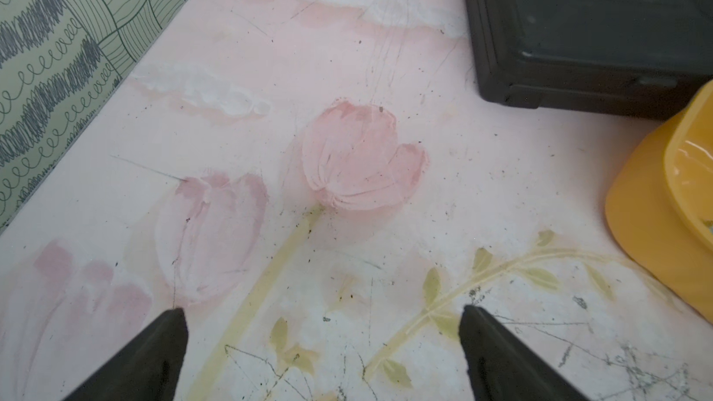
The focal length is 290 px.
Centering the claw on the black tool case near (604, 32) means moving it 23 centimeters right and 7 centimeters up.
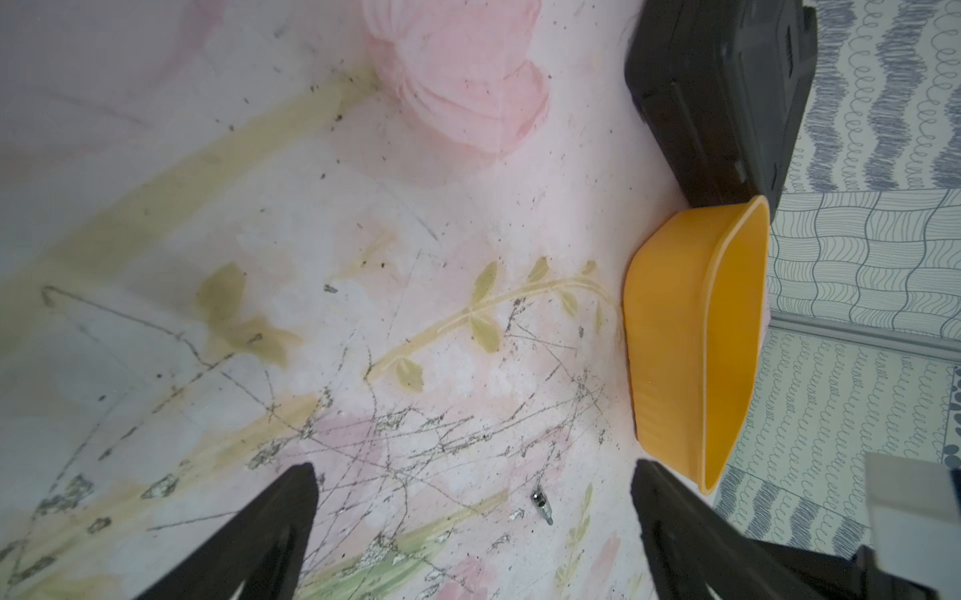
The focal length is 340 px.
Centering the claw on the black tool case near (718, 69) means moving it 15 centimeters right and 11 centimeters up.
